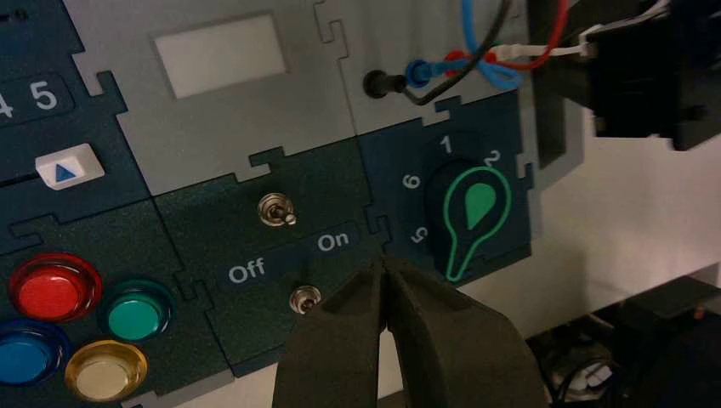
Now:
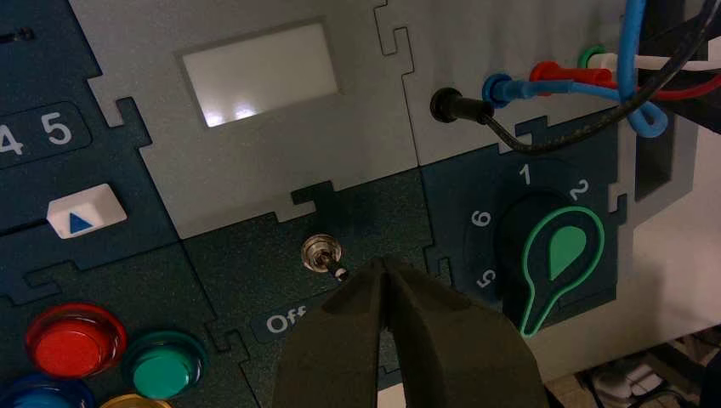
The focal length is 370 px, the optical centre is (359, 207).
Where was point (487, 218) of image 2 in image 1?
[416, 181]
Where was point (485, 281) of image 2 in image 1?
[419, 237]
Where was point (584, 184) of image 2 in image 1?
[496, 154]
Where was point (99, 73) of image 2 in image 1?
[82, 50]
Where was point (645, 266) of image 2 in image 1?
[571, 243]
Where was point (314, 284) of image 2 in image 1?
[270, 236]
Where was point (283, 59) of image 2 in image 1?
[239, 44]
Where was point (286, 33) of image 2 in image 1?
[242, 22]
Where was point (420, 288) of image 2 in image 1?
on the gripper
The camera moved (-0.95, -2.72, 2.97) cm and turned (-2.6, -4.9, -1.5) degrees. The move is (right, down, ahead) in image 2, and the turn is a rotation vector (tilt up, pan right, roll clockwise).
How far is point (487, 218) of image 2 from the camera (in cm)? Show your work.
In image 1: (416, 181)
Lens distortion: small
Without the rotation = (416, 181) rotated by (2.6, 4.9, 1.5) degrees = (450, 165)
Disparity in y = 165 - 218 = -53 px
Pixels from centre = 165 - 207 = -42 px
Depth = (focal length * move down - pixels from centre * move ahead) / disparity = (370 * (-2.72) - (-42) * 2.97) / (-53) = (-1006.4 - (-124.74)) / (-53) = -881.66 / (-53) = 16.6 cm
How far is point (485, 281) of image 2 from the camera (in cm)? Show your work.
In image 1: (419, 237)
Lens distortion: small
Without the rotation = (419, 237) rotated by (2.6, 4.9, 1.5) degrees = (451, 223)
Disparity in y = 223 - 281 = -58 px
Pixels from centre = 223 - 207 = 16 px
Depth = (focal length * move down - pixels from centre * move ahead) / disparity = (370 * (-2.72) - 16 * 2.97) / (-58) = (-1006.4 - 47.52) / (-58) = -1053.92 / (-58) = 18.2 cm
